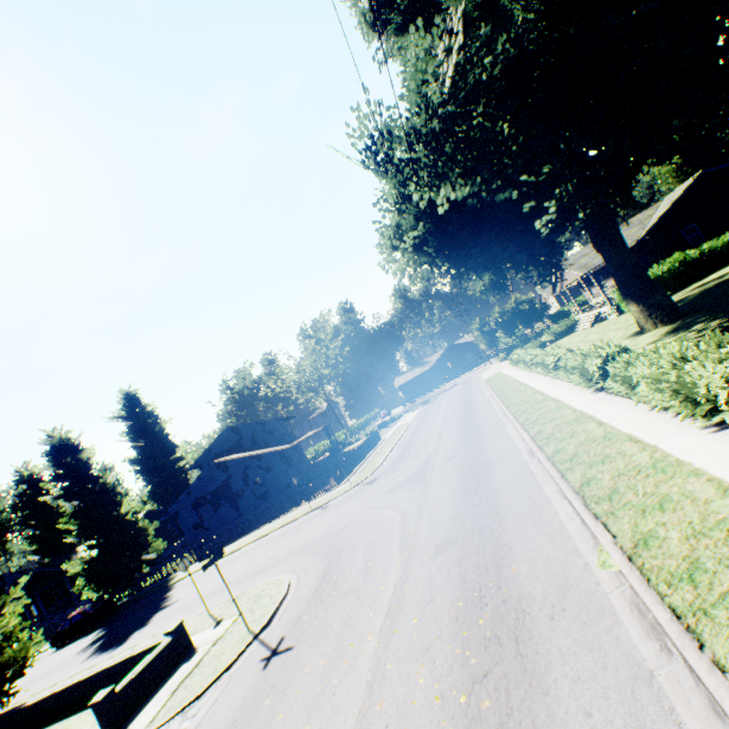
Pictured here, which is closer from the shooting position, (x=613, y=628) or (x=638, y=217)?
(x=613, y=628)

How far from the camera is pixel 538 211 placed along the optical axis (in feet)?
56.7

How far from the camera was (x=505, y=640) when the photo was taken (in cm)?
546

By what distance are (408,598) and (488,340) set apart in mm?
49208

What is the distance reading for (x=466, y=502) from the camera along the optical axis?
11275mm

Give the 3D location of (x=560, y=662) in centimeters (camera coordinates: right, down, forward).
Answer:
(243, 371, 468)

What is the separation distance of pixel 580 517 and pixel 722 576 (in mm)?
2976

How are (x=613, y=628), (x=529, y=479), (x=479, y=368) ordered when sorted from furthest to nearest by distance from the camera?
(x=479, y=368) → (x=529, y=479) → (x=613, y=628)

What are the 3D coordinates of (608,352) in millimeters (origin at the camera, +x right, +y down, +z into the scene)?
(9042, -418, 14068)

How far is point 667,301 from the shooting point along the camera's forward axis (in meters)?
18.9

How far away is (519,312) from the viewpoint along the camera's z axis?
53035 millimetres

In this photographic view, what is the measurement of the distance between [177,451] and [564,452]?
61.8m

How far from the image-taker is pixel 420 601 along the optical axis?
7.60 meters

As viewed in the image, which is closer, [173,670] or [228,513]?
[173,670]

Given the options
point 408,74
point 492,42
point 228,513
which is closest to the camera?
point 492,42

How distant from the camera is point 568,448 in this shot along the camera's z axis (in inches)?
418

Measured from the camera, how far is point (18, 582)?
61468 millimetres

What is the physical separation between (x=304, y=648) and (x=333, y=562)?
14.0ft

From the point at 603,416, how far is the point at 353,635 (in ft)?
30.4

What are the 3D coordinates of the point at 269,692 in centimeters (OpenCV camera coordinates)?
(-187, 649, 741)

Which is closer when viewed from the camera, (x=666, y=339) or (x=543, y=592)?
(x=543, y=592)

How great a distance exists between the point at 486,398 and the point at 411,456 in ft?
29.7

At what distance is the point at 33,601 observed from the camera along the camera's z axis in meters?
49.1
